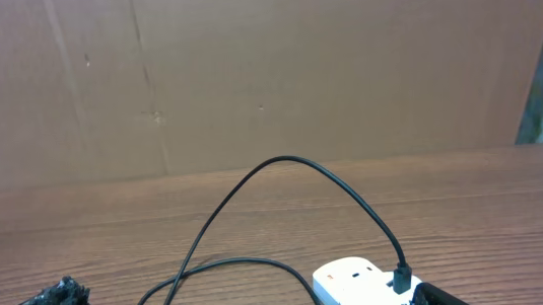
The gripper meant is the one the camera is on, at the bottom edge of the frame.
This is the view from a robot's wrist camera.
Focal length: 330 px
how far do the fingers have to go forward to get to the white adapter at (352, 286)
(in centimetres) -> 15.0 centimetres
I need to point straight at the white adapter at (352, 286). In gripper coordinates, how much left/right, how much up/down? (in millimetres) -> 87 millimetres right, 133 millimetres down
